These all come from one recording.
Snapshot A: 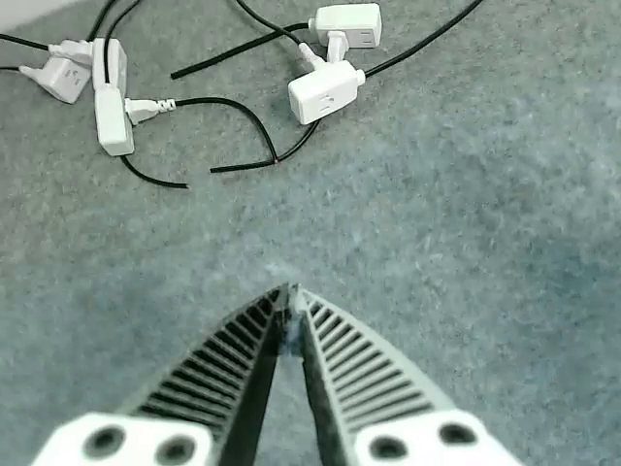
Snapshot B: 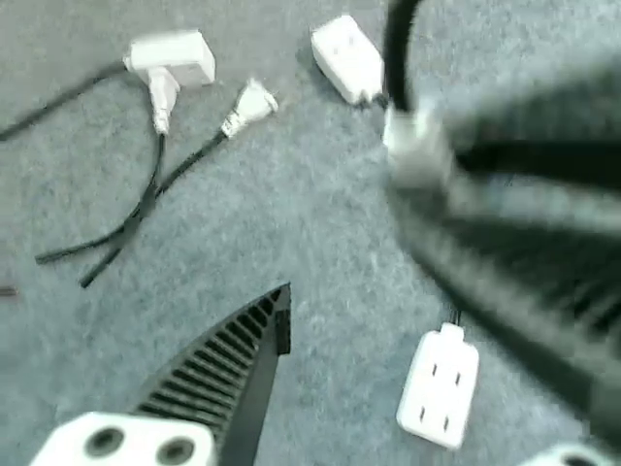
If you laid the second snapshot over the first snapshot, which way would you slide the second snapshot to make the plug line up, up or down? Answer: up
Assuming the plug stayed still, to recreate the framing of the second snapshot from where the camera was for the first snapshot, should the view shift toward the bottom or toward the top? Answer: toward the top
